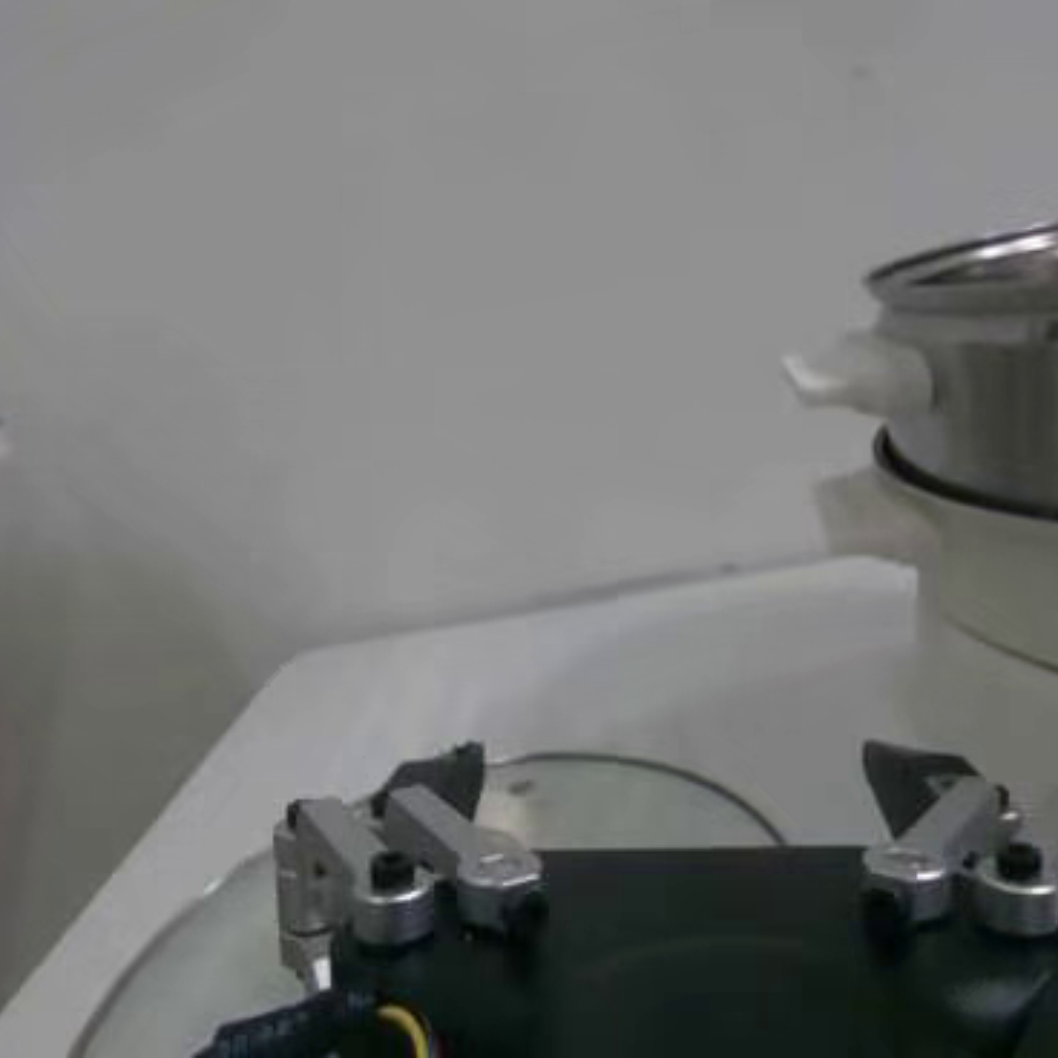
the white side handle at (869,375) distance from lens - 334 mm
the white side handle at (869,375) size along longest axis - 52 mm
